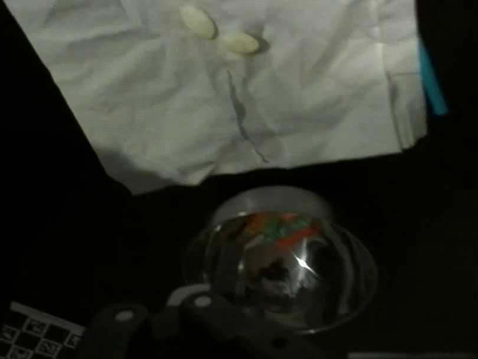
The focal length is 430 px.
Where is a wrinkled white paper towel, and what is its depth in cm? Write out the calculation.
Position in the image: (193, 111)
Opposite edges: (64, 96), (423, 96)
Span in pixels = 423 - 64 = 359 px
True span ~ 20.8 cm
Distance from the camera = focal length * true span / span in pixels = 430 * 20.8 / 359 = 24.9 cm
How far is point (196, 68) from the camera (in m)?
0.240
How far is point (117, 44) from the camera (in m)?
0.235
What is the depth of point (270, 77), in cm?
24.1
